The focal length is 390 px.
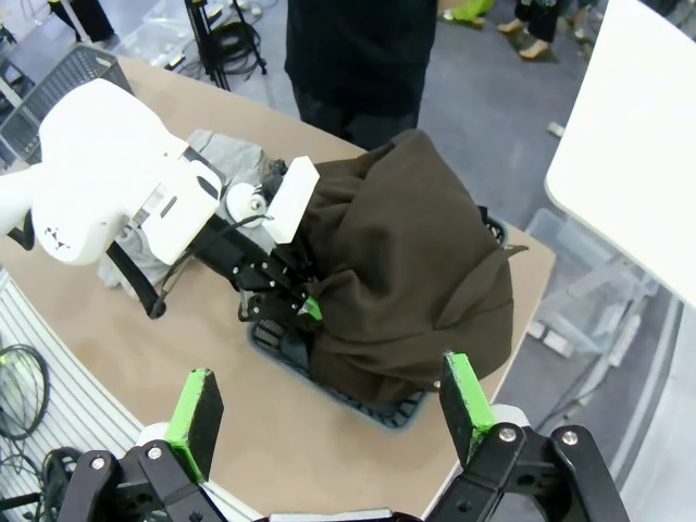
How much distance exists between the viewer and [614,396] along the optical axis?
133.8 centimetres

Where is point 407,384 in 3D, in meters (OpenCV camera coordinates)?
(0.069, 0.130, 0.438)

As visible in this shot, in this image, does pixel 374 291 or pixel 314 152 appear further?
pixel 314 152

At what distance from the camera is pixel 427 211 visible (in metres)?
0.376

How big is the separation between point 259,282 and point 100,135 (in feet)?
0.662

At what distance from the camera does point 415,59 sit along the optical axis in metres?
0.683

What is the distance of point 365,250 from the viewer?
374 millimetres

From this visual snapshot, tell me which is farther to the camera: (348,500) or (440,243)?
(348,500)

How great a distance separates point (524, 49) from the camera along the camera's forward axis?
190.8 cm

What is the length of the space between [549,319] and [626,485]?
805mm

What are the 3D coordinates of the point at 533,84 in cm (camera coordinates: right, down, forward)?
(103.9, -104.1, 186.6)

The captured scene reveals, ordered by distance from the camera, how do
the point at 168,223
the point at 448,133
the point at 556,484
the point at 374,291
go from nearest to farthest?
the point at 556,484, the point at 168,223, the point at 374,291, the point at 448,133

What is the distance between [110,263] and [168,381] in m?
0.234

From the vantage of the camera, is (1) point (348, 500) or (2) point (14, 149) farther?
(2) point (14, 149)

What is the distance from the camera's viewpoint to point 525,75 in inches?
74.31

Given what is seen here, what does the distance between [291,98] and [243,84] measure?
30.6 cm

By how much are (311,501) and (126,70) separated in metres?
1.033

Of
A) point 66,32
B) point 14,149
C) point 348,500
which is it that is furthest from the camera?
point 66,32

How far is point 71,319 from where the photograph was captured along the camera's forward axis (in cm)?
60.1

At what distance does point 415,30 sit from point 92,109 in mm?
575

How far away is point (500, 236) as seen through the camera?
487mm

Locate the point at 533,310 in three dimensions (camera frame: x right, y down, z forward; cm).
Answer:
(29.6, 6.2, 58.0)

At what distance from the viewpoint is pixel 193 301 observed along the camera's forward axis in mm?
604
